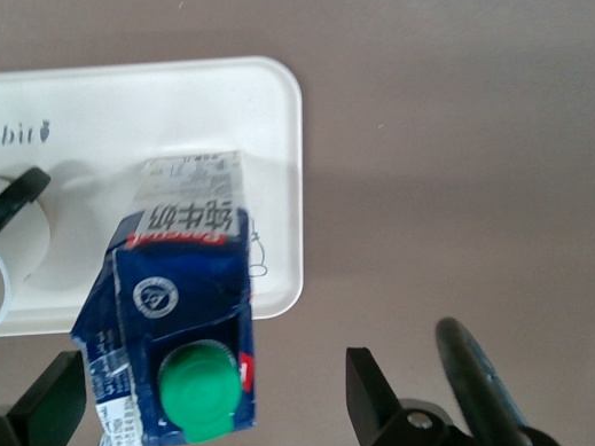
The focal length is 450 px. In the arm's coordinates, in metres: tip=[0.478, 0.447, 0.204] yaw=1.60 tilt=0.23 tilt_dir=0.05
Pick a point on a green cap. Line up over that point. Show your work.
Green cap: at (200, 382)
Going straight down, the gripper lands at: (215, 351)
Offset right in the picture ≈ -0.006 m
Offset up in the picture ≈ -0.009 m
Picture right, in the arm's axes = (cos(yaw), sin(yaw)) = (cos(1.60), sin(1.60)) = (-0.029, 1.000)
Picture up, in the arm's axes = (-sin(yaw), cos(yaw)) = (-1.000, -0.029)
Move = offset right × picture right + offset up × picture up = -0.006 × (-0.029, 1.000) + (-0.009) × (-1.000, -0.029) = (0.009, -0.006) m
Goal = tip + move = (0.478, 0.447) + (0.009, -0.006) = (0.487, 0.441) m
Length of the move = √(0.009² + (-0.006)²) = 0.011 m
Lined up before the move (within 0.02 m)? 0.011 < 0.02, so yes
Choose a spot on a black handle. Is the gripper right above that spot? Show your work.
Black handle: at (31, 184)
Going straight down, the gripper lands at: (215, 351)
Offset right in the picture ≈ -0.128 m
Offset up in the picture ≈ 0.020 m
Picture right, in the arm's axes = (cos(yaw), sin(yaw)) = (cos(1.60), sin(1.60)) = (-0.029, 1.000)
Picture up, in the arm's axes = (-sin(yaw), cos(yaw)) = (-1.000, -0.029)
Move = offset right × picture right + offset up × picture up = -0.128 × (-0.029, 1.000) + 0.020 × (-1.000, -0.029) = (-0.016, -0.129) m
Goal = tip + move = (0.478, 0.447) + (-0.016, -0.129) = (0.462, 0.318) m
Length of the move = √((-0.016)² + (-0.129)²) = 0.130 m
Lined up (within 0.02 m)? 0.130 ≥ 0.02, so no
